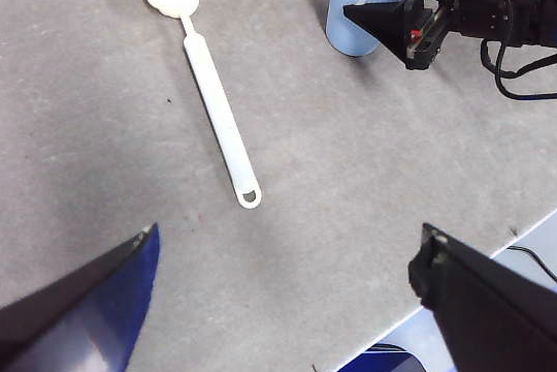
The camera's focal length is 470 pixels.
I need to move sideways to line up with the brush at <200, 53>, and the move is 7.8cm to the left.
The approach-axis offset between the TCP and the brush at <200, 53> is 30.1cm.
